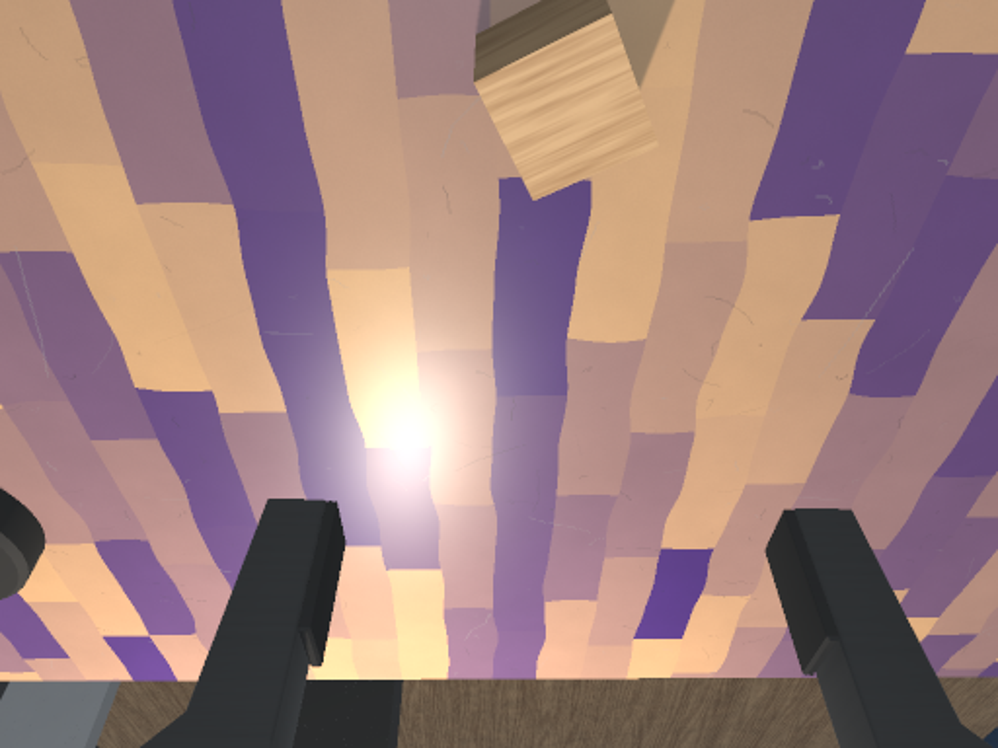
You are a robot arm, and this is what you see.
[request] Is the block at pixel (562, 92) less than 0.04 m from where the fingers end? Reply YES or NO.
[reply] NO
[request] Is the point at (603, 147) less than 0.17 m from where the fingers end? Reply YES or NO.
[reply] YES
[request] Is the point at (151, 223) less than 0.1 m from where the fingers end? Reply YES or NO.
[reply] NO
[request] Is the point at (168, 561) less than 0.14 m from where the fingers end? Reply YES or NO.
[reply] NO
